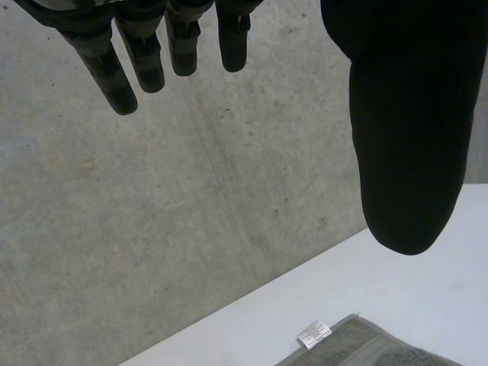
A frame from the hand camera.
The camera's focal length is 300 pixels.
The length of the label is what? Answer in meters. Number only.
Answer: 0.049
From the camera, how far is the label? Answer in meters. Number only.
Answer: 0.452
